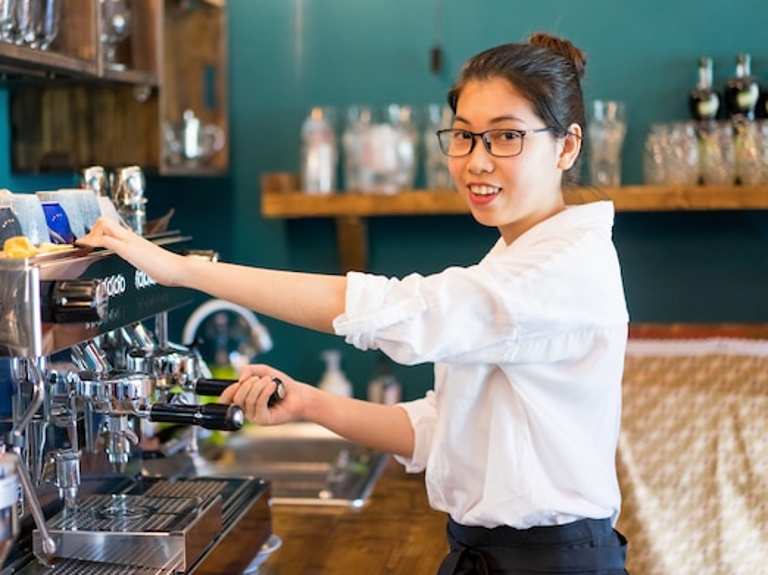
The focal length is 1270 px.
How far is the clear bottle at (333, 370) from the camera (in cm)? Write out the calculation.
Endpoints: (336, 349), (336, 394)
Physical span ≈ 11.9 cm
Span in the image = 394 - 349 = 45 px
Depth = focal length * physical span / span in the image = 1270 * 11.9 / 45 = 335.8 cm
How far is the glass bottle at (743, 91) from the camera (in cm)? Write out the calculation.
Endpoints: (740, 53), (740, 119)
Physical span ≈ 15.8 cm
Span in the image = 119 - 53 = 66 px
Depth = focal length * physical span / span in the image = 1270 * 15.8 / 66 = 304.0 cm
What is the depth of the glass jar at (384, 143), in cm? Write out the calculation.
Endpoints: (391, 104), (391, 193)
Physical span ≈ 22.8 cm
Span in the image = 193 - 104 = 89 px
Depth = focal length * physical span / span in the image = 1270 * 22.8 / 89 = 325.3 cm
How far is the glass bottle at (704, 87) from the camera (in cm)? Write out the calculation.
Endpoints: (704, 56), (704, 121)
Physical span ≈ 16.0 cm
Span in the image = 121 - 56 = 65 px
Depth = focal length * physical span / span in the image = 1270 * 16.0 / 65 = 312.6 cm
